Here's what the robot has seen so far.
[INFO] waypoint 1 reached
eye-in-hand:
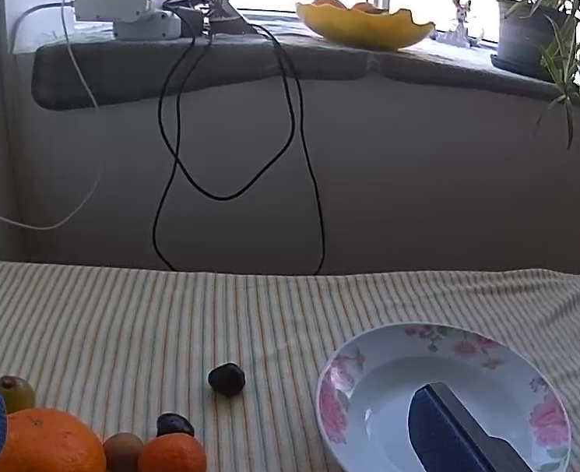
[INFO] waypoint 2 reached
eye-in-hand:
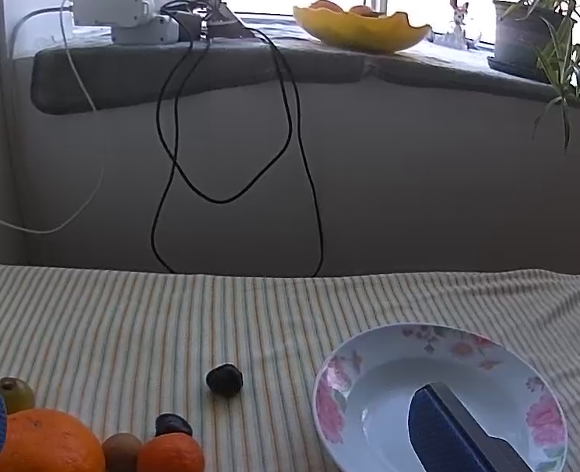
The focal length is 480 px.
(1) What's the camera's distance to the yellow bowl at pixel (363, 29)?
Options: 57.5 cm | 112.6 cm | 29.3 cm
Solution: 57.5 cm
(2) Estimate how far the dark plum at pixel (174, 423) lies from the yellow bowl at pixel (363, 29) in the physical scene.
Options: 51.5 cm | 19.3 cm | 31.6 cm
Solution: 51.5 cm
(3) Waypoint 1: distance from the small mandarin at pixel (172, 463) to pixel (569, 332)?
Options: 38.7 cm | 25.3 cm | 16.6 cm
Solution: 38.7 cm
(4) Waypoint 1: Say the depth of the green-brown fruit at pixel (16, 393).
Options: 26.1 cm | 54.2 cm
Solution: 26.1 cm
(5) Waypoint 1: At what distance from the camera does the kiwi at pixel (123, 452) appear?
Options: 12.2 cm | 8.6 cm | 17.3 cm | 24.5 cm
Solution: 24.5 cm
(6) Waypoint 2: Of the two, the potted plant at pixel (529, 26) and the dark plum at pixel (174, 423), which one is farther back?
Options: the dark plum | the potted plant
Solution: the potted plant
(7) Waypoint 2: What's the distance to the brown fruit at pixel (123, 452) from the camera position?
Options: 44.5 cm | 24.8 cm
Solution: 24.8 cm
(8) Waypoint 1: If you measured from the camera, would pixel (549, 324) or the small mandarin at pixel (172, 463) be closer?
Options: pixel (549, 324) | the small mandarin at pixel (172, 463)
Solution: the small mandarin at pixel (172, 463)
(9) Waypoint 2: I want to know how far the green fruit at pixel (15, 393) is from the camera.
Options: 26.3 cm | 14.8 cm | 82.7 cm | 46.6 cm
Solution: 26.3 cm
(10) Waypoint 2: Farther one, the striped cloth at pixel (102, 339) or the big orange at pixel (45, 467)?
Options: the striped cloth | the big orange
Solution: the striped cloth
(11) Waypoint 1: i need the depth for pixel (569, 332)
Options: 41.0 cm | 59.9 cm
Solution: 41.0 cm
